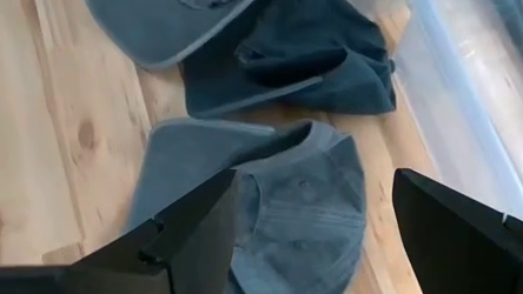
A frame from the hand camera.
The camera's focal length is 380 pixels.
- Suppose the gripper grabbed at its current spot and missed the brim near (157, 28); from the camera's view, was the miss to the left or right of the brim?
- right
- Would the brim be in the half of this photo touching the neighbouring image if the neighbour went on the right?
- no
